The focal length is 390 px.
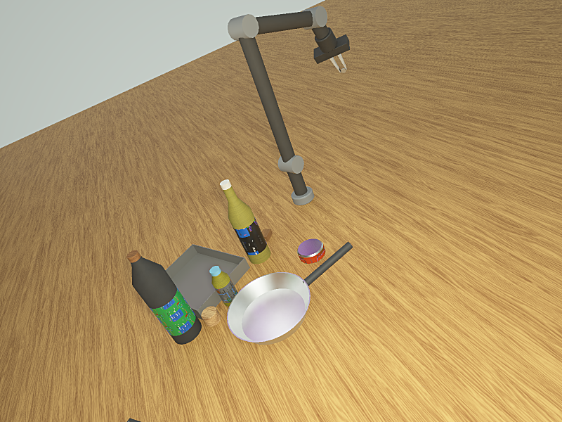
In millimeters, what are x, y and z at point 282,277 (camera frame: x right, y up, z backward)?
(5, -194, -1156)

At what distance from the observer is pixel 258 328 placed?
3.506 feet

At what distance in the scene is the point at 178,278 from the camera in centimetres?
137.4

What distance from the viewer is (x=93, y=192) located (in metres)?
2.373

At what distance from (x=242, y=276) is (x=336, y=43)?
2.939 feet

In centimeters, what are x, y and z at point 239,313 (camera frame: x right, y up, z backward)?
(-11.9, -29.0, -112.1)

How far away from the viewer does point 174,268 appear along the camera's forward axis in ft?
4.570

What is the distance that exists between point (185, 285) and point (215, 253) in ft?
0.480

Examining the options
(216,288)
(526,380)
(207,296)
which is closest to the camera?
(526,380)

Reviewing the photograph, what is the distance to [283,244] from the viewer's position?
1338mm

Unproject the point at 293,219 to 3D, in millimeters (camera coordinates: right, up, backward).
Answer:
(47, -29, -1438)

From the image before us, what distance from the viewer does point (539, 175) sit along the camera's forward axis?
1190 mm

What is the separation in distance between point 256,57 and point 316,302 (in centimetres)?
75.4

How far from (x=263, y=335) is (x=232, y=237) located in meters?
0.506

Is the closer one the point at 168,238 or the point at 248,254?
the point at 248,254

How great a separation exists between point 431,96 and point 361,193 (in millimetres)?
786

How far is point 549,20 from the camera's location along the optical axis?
2157 mm

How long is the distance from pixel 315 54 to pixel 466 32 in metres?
1.510

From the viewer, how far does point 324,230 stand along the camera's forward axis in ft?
4.347

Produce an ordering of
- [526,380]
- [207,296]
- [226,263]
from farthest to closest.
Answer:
1. [226,263]
2. [207,296]
3. [526,380]

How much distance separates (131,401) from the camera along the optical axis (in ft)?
3.336

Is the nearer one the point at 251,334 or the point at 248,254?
the point at 251,334

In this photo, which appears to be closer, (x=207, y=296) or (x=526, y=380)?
(x=526, y=380)
